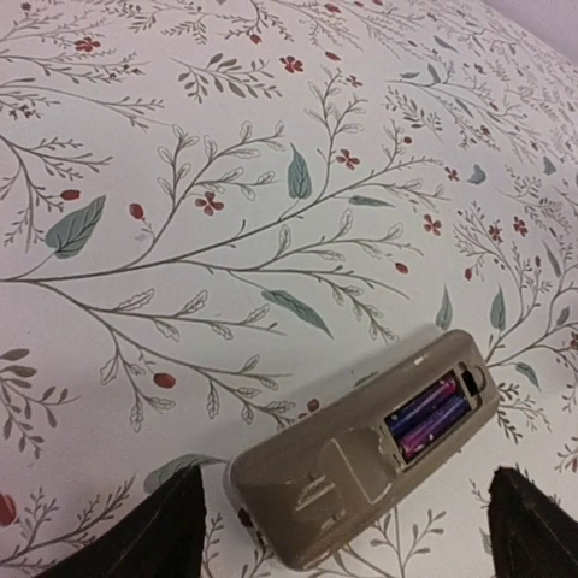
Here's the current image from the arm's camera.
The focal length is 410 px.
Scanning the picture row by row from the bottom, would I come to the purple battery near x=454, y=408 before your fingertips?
No.
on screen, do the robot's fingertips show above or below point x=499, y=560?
The robot's fingertips appear above point x=499, y=560 in the photo.
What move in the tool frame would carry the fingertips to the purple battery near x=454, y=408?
In the end effector's own frame, reaching the purple battery near x=454, y=408 takes a move of 47 millimeters to the right, 35 millimeters down and 68 millimeters forward.
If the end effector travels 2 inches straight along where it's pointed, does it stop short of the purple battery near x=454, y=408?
Yes.
